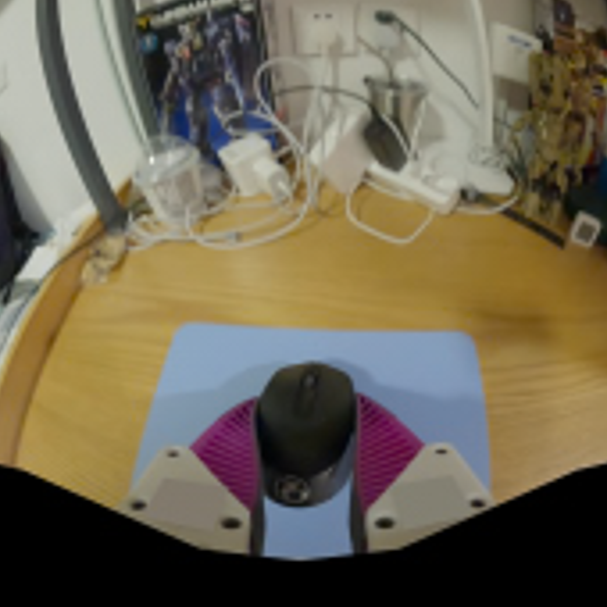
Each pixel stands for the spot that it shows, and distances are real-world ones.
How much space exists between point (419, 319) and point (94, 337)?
33.1 centimetres

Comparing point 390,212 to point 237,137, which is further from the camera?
point 237,137

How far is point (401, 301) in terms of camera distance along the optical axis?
27.4cm

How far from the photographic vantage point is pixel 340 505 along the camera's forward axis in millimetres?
176

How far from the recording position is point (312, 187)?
14.94 inches

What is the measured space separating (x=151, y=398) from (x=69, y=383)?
11.5cm

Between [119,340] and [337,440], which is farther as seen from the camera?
[119,340]

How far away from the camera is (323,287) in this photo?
0.294m

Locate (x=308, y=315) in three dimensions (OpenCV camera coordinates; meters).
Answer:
(0.005, 0.011, 0.276)

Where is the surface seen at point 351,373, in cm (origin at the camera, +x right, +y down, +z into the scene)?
(3.7, 5.4, 23.7)

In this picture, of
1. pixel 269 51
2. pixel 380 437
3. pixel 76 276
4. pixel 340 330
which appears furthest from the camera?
pixel 76 276

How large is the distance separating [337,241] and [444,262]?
117 millimetres

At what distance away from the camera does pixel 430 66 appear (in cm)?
33.3

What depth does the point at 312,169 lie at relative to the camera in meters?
0.350

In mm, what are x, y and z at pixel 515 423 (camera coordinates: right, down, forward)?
(166, 98, 189)

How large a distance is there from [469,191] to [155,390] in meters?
0.412

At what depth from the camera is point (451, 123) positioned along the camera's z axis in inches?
15.85

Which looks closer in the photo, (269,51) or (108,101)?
(269,51)

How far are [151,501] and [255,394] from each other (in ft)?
0.542

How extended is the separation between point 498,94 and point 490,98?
0.289ft

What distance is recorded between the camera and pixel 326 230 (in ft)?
1.126

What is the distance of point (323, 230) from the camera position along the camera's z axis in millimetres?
344

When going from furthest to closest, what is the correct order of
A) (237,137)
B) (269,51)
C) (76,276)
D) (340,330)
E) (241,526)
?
(237,137), (76,276), (269,51), (340,330), (241,526)
